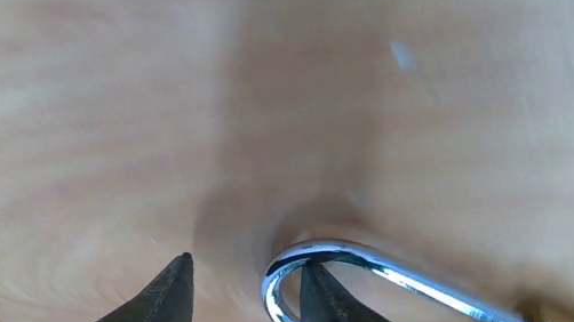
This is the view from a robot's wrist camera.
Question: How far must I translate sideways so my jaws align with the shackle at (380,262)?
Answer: 3.8 centimeters to the right

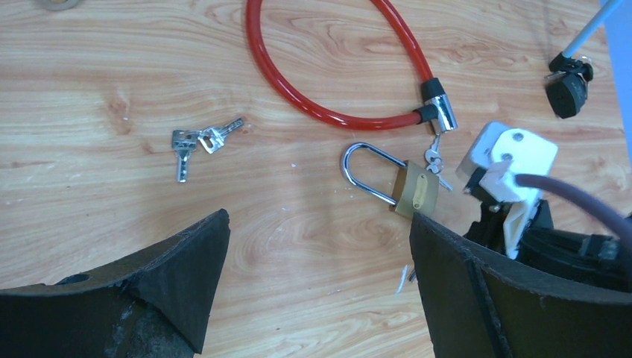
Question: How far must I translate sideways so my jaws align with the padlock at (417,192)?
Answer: 9.9 centimeters to the right

